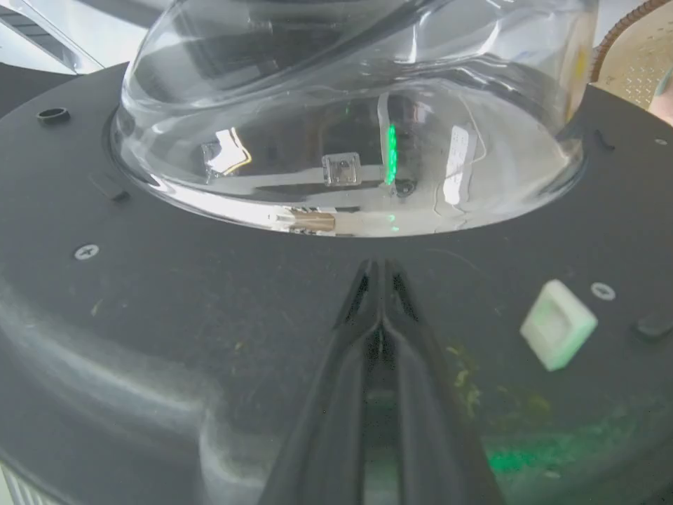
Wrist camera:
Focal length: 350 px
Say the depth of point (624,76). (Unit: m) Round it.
0.37 metres

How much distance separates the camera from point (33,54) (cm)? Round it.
38 centimetres

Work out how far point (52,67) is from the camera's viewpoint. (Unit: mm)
411 millimetres

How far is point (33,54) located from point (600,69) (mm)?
640 millimetres

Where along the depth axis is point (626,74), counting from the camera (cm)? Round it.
37 centimetres

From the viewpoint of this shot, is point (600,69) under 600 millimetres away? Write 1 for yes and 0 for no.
1

